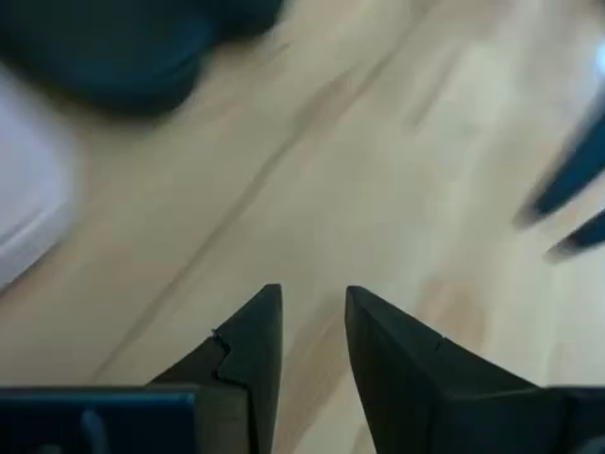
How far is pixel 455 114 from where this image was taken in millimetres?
315

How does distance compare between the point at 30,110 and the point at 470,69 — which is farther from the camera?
the point at 470,69

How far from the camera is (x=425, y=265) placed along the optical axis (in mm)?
233

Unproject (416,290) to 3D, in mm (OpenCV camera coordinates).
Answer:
(60, 34, 221)

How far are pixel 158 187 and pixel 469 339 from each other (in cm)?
17.7

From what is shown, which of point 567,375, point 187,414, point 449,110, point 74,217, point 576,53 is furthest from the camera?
point 576,53

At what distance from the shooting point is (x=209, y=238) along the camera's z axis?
18.5cm

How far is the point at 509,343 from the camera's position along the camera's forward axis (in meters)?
0.229

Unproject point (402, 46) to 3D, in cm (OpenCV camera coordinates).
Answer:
(8.0, -14.5, 33.3)

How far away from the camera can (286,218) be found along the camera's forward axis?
208 millimetres

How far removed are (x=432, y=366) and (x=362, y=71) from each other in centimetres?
27.2

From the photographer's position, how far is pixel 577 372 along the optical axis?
23.6 cm

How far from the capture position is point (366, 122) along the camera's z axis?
0.272 m

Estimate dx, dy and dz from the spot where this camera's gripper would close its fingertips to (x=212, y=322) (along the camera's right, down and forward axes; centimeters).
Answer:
(-4.1, 1.9, 5.7)

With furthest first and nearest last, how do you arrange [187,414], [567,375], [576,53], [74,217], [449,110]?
[576,53], [449,110], [567,375], [74,217], [187,414]

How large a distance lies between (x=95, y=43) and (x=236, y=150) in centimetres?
8.1

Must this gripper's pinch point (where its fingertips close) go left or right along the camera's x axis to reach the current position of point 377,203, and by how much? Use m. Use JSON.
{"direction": "right", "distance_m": 0.040}

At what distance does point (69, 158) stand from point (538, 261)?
10.78 inches

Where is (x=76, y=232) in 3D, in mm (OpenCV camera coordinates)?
(-92, 2, 160)

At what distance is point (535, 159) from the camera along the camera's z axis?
1.038 ft

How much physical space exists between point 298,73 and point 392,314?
21.7 centimetres

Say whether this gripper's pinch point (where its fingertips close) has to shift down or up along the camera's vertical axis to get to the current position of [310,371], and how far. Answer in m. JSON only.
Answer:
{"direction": "down", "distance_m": 0.042}

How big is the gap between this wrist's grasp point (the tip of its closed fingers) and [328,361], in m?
0.081

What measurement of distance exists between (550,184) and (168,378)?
0.112 metres

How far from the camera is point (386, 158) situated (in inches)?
10.39

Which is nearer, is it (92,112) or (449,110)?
(92,112)

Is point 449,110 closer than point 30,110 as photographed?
No
